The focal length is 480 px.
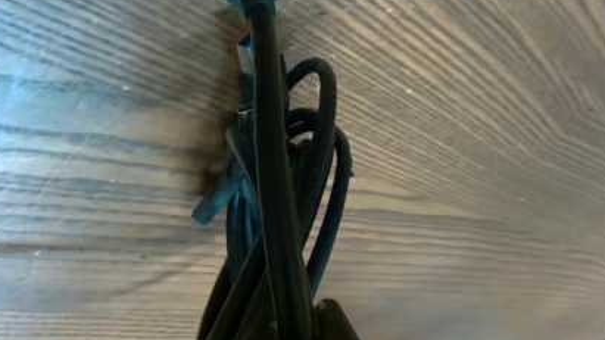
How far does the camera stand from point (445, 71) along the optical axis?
19.9 centimetres

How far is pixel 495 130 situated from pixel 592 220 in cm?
20.5

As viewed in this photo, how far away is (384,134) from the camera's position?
0.702ft

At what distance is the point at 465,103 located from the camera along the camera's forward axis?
21.9 centimetres

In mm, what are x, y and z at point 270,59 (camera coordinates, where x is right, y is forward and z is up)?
(-6, 94, 22)

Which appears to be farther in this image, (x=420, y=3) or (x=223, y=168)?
(x=223, y=168)

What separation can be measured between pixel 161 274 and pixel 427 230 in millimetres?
157

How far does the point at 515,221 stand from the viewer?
33.1 centimetres

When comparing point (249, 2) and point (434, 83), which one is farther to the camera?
point (434, 83)

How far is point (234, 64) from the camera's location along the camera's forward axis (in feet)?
0.525

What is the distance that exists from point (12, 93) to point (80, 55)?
0.076 ft

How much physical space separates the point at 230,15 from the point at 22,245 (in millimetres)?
119

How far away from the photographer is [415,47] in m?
0.184

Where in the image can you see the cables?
[315,177]

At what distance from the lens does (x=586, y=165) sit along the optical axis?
310 mm

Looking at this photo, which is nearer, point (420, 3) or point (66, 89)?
point (66, 89)

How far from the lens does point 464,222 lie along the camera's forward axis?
0.304 meters

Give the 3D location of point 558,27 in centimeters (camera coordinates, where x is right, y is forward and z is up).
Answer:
(11.3, 20.6, 6.3)
